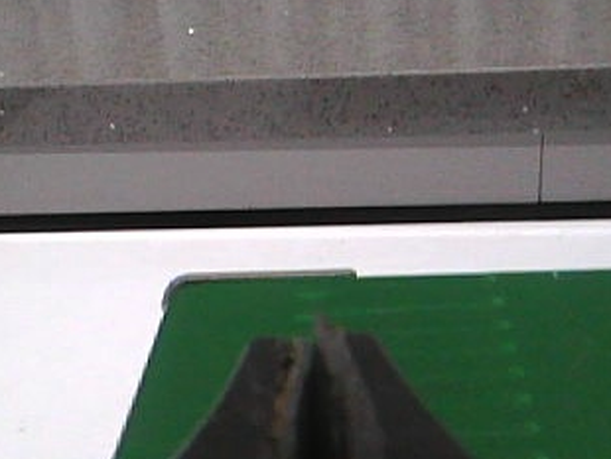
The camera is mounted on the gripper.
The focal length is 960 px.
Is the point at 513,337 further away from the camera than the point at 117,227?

No

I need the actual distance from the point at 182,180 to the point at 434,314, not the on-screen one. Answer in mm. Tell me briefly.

The point at 182,180 and the point at 434,314 are 270 mm apart.

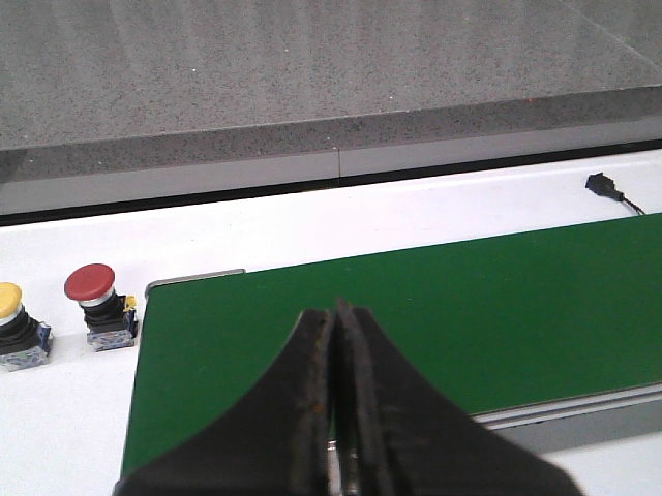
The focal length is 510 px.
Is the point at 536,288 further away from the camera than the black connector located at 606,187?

No

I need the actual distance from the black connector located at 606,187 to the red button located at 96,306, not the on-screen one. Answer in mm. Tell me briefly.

The black connector located at 606,187 and the red button located at 96,306 are 525 mm apart.

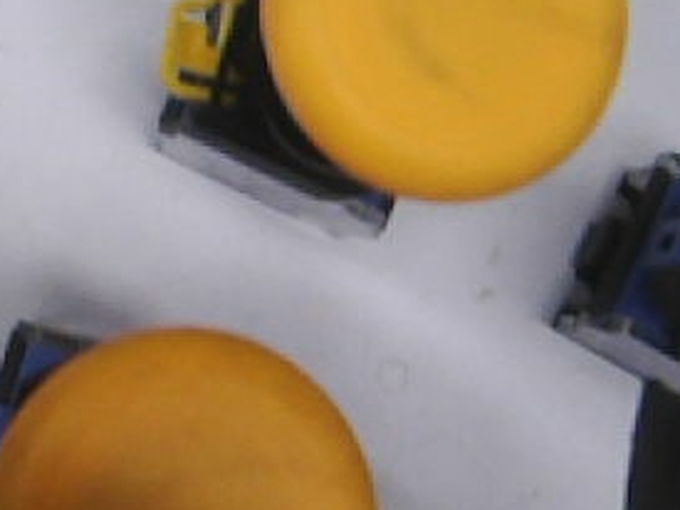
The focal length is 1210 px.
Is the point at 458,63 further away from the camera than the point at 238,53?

No

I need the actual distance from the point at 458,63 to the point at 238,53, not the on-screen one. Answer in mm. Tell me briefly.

The point at 458,63 and the point at 238,53 are 41 mm apart.

